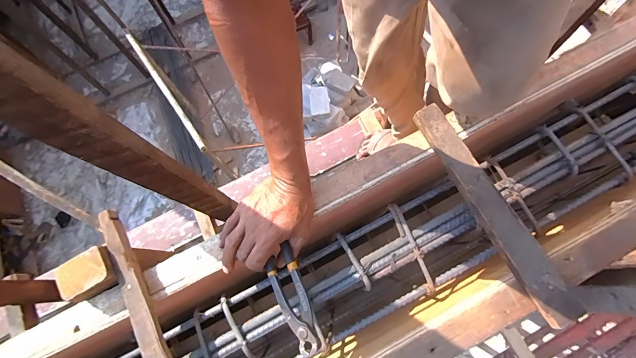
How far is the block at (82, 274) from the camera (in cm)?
43.9
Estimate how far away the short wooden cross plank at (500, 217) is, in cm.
45.4
